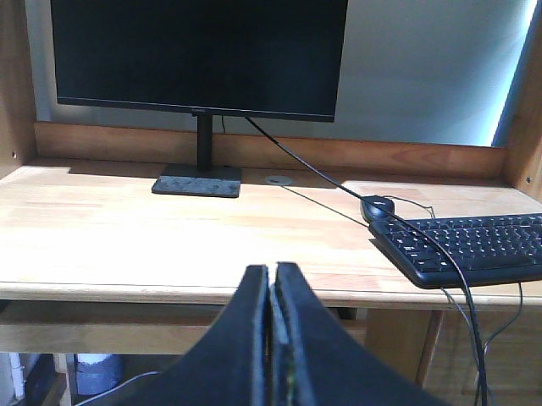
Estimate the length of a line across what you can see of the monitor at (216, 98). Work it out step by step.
Real span ≈ 55.3 cm
Edges: (57, 98), (336, 98)
Span in the image = 336 - 57 = 279 px
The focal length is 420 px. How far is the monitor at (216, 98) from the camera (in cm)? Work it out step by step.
Depth = focal length * real span / span in the image = 420 * 55.3 / 279 = 83.2 cm
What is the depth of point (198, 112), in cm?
84.5
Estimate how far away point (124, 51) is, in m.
0.800
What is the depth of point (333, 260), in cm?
64.4
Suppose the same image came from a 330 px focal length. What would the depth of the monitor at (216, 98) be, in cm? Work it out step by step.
Depth = focal length * real span / span in the image = 330 * 55.3 / 279 = 65.4 cm
